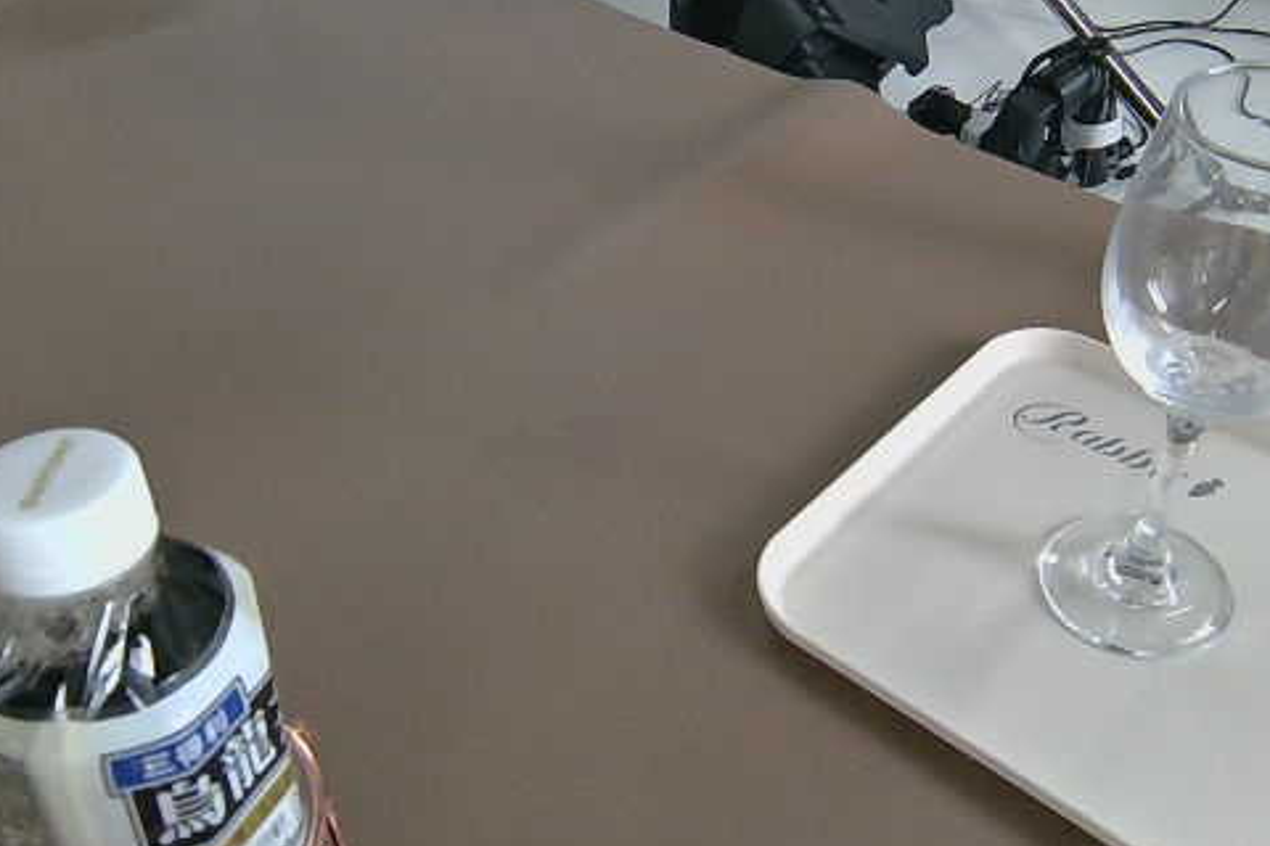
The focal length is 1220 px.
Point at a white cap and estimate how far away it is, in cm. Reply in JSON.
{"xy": [56, 506], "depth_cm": 21.9}
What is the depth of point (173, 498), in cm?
52.1
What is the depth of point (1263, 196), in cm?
32.4
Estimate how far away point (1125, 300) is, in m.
0.36
